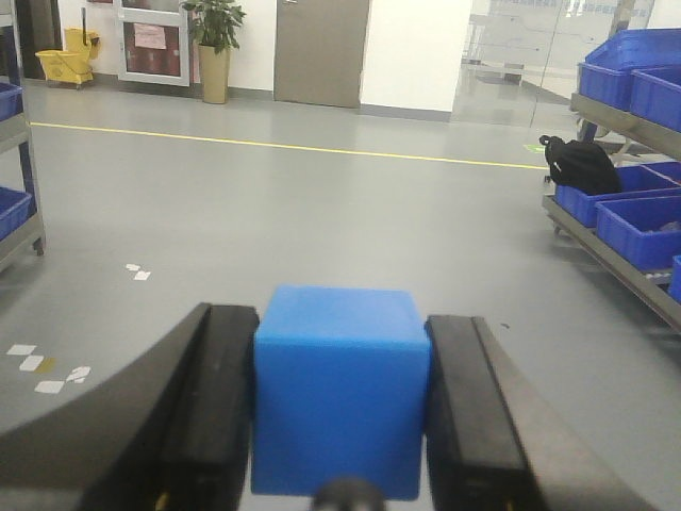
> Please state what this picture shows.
The picture shows a blue block held between two dark gripper fingers in a large room with a grey floor and shelving on both sides.
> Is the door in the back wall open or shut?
The door in the back wall is shut.
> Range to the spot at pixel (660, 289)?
1.86 metres.
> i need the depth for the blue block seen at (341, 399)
0.10 metres.
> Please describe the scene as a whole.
The view looks across a wide, mostly clear grey floor marked with a yellow line, with a gripper in the foreground. Racks carrying blue bins stand to the left and right, and something black rests on the right-hand rack. Along the far side are a potted plant, a yellow mop bucket, white walls and a glass partition.
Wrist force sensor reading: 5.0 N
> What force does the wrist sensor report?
The wrist sensor reports a force of 5.0 N.
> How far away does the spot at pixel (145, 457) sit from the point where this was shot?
0.07 metres.
